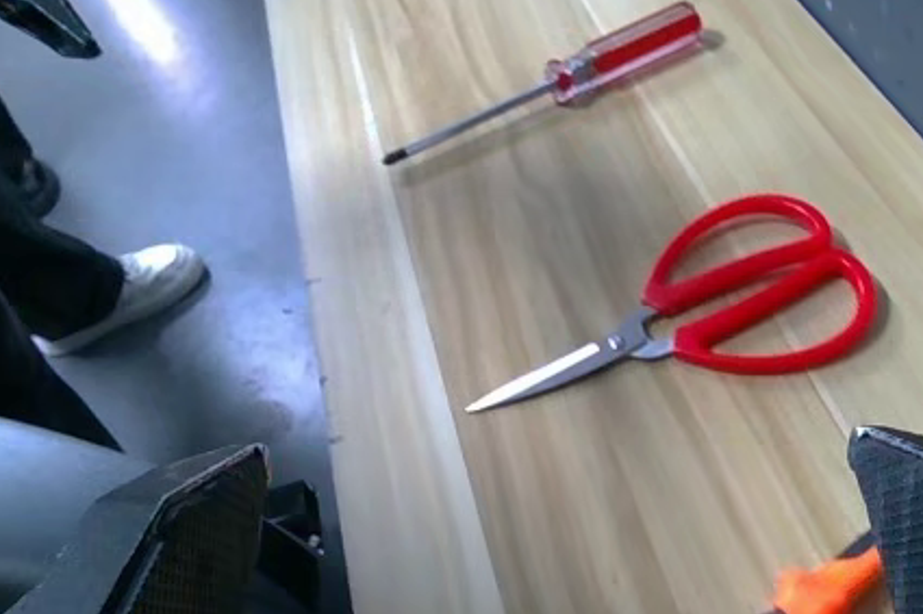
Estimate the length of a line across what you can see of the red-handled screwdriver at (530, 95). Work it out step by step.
Actual span ~ 18.3 cm
Edges: (384, 164), (699, 18)
Apparent span = sqrt((699 - 384)**2 + (164 - 18)**2) = 347 px
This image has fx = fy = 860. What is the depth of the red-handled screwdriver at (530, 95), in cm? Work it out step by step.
Depth = focal length * actual span / apparent span = 860 * 18.3 / 347 = 45.4 cm
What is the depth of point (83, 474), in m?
0.415
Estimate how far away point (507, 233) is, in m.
0.410
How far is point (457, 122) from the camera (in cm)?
45.6
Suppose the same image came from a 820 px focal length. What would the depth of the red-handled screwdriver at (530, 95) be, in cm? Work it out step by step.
Depth = focal length * actual span / apparent span = 820 * 18.3 / 347 = 43.2 cm
